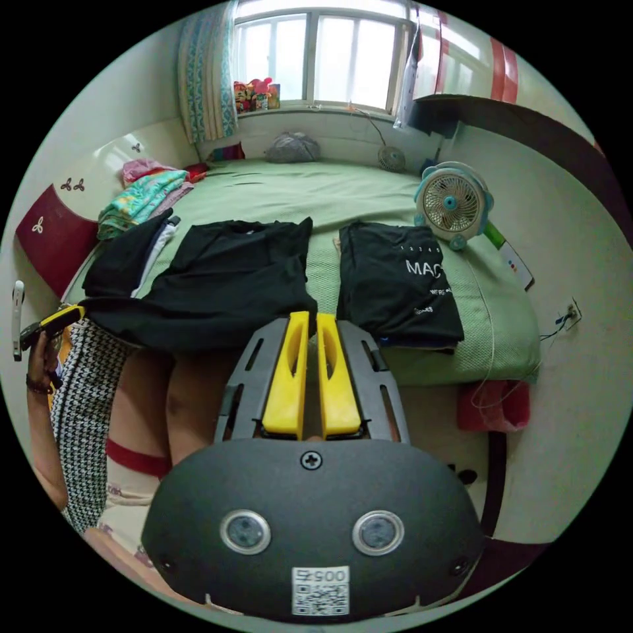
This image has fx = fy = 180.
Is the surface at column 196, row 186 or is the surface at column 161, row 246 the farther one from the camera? The farther one is the surface at column 196, row 186.
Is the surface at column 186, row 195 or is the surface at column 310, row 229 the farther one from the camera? The farther one is the surface at column 186, row 195.
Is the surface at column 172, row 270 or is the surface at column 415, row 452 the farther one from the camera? The farther one is the surface at column 172, row 270.
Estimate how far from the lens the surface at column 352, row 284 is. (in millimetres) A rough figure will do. 354 mm, roughly.
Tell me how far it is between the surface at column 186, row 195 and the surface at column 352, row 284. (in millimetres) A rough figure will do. Close to 1172 mm.
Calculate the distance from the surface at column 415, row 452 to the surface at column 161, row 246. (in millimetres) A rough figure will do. Approximately 771 mm.
